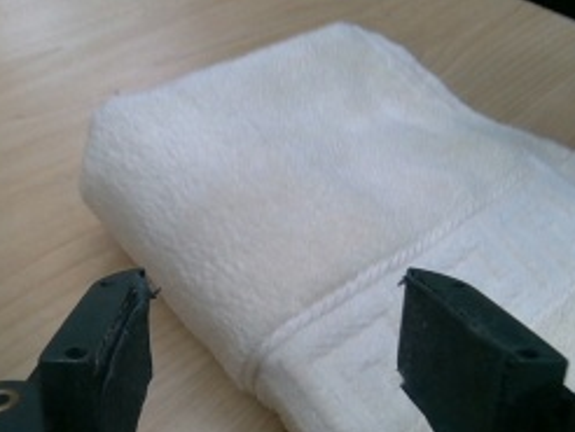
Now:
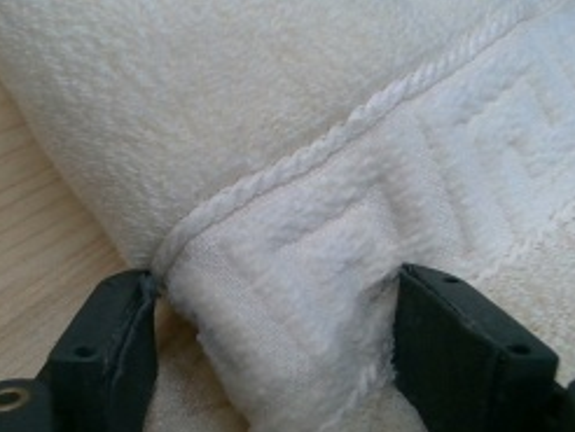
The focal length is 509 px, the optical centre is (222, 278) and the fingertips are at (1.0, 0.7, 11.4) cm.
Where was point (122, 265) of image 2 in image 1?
[228, 379]
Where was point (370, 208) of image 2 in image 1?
[379, 330]
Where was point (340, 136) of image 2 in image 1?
[351, 288]
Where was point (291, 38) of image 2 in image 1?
[315, 237]
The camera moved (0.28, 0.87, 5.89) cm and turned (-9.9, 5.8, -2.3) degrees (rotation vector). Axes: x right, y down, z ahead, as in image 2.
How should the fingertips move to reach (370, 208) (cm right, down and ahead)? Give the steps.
Same point in image 1: (379, 330)
Lens distortion: small
Corrected for the turn = (379, 330) rotated by (9.9, -5.8, 2.3) degrees = (323, 247)
Parallax in x = 323 - 370 = -47 px
Pixels from centre = 323 - 222 = 101 px
Depth = (focal length × move right - pixels from centre × move ahead) / parallax = (509 × 0.28 - 101 × 5.89) / (-47) = (142.52 - 594.89) / (-47) = -452.37 / (-47) = 9.6 cm
Right of the camera = (x - centre x) × depth / focal length = (370 - 222) × 9.6 / 509 = 2.8 cm
Down from the camera = (y - centre y) × depth / focal length = (208 - 278) × 9.6 / 509 = -1.3 cm
From the fingertips = (right, down, depth) - fingertips = (2.8, -1.3, 9.6) - (1.0, 0.7, 11.4) = (1.8, -2.0, -1.8) cm
Between the fingers? no
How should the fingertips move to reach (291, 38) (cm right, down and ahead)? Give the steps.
Same point in image 1: (315, 237)
Lens distortion: small
Corrected for the turn = (315, 237) rotated by (9.9, -5.8, 2.3) degrees = (268, 150)
Parallax in y = 150 - 38 = 112 px
Pixels from centre = 150 - 278 = -128 px
Depth = (focal length × move down - pixels from centre × move ahead) / parallax = (509 × 0.87 - (-128) × 5.89) / 112 = (442.83 - (-753.92)) / 112 = 1196.75 / 112 = 10.7 cm
Right of the camera = (x - centre x) × depth / focal length = (291 - 222) × 10.7 / 509 = 1.5 cm
Down from the camera = (y - centre y) × depth / focal length = (38 - 278) × 10.7 / 509 = -5.0 cm
From the fingertips = (right, down, depth) - fingertips = (1.5, -5.0, 10.7) - (1.0, 0.7, 11.4) = (0.5, -5.7, -0.7) cm
Between the fingers? no
